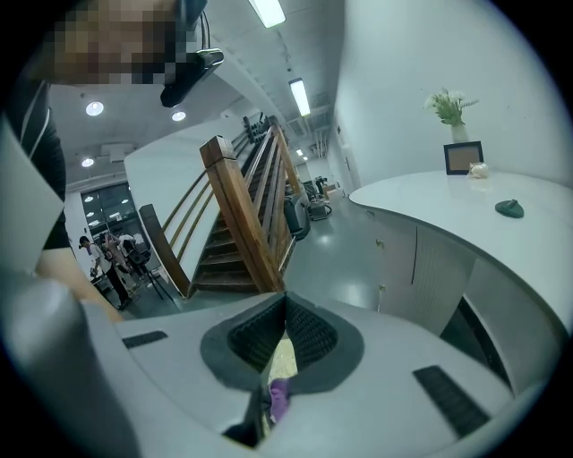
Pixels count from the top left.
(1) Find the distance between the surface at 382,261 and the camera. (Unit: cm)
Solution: 43.5 centimeters
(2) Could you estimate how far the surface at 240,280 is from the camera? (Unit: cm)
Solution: 128.6 centimeters
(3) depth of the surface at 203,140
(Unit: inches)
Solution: 90.0 inches
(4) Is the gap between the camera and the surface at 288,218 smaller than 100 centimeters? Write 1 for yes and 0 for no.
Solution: 0
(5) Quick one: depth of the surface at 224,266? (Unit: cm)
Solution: 152.1 centimeters
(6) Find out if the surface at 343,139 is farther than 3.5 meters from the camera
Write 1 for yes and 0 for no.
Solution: 0
